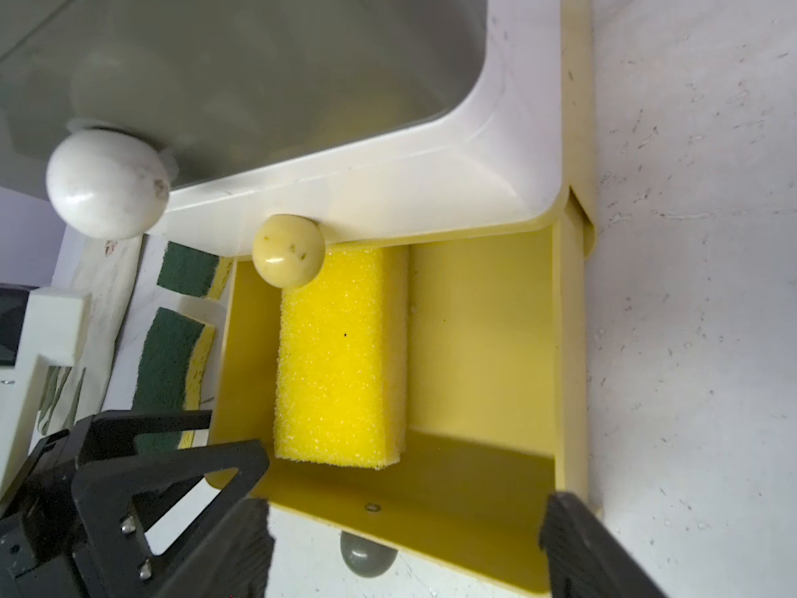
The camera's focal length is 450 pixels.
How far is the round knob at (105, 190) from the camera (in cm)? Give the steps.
Physical size: about 2.7 cm
Edge pixels: (96, 238), (117, 132)
Apparent size = sqrt((117 - 96)^2 + (238 - 132)^2) = 108 px
Depth = focal length * physical size / apparent size = 450 * 2.7 / 108 = 11.2 cm
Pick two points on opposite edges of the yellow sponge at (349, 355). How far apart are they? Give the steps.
Physical size: about 7.2 cm
Edge pixels: (279, 354), (405, 357)
Apparent size = sqrt((405 - 279)^2 + (357 - 354)^2) = 126 px
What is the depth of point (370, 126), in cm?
10.7
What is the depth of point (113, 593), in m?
0.17
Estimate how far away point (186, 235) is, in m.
0.22
